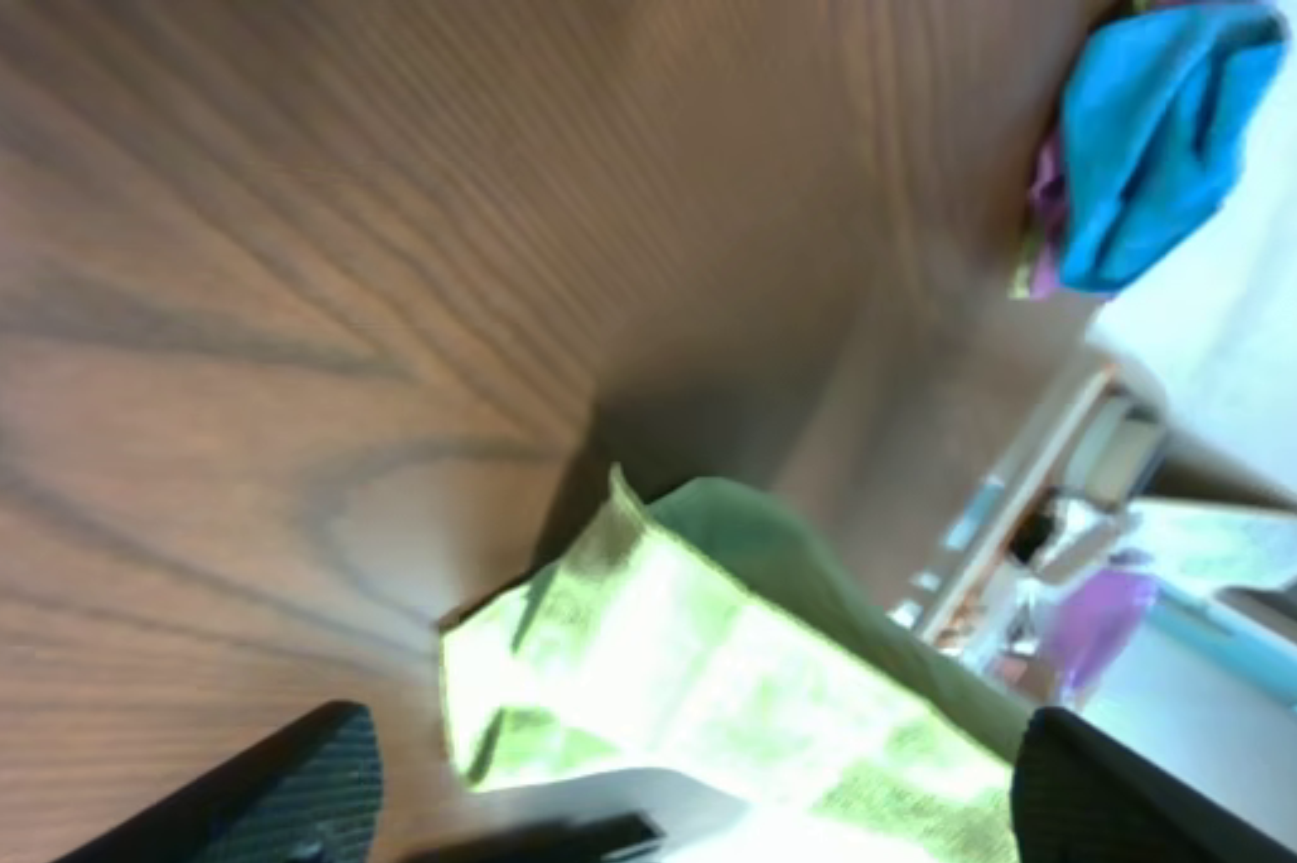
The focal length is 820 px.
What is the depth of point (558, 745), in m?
0.393
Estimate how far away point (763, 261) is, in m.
0.337
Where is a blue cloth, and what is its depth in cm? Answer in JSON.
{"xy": [1177, 66], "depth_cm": 45.9}
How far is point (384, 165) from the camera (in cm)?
19.0
